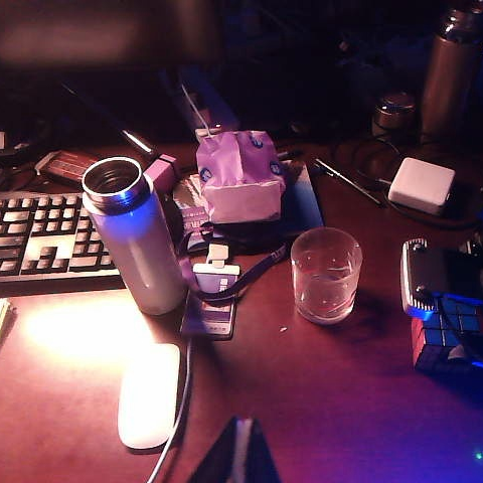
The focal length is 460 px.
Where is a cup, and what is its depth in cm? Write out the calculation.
Location: (325, 275)
Opposite edges: (326, 226), (326, 324)
Apparent size = 324 − 226 = 98 px
Actual size ≈ 11.7 cm
Depth = focal length × actual size ÷ apparent size = 460 × 11.7 ÷ 98 = 54.9 cm
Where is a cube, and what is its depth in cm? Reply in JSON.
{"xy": [437, 343], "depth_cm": 45.4}
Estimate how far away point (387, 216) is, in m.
0.662
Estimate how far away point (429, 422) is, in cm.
47.1
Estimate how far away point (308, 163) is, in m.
0.740
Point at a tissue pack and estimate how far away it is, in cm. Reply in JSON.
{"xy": [240, 175], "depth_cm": 58.6}
